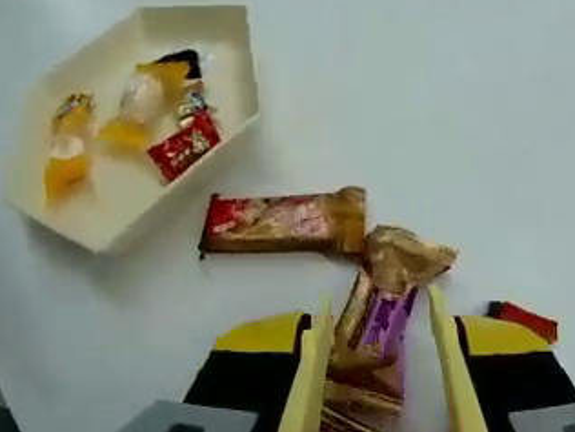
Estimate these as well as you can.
(1) Less than 0.34 m from the camera: is that where point (392, 37) is?
Solution: Yep
(2) How far is point (337, 33) from me, looking through this camera, in m?
Solution: 0.27 m
(3) If I'm looking through this camera, how far away is point (124, 403), in m?
Solution: 0.18 m
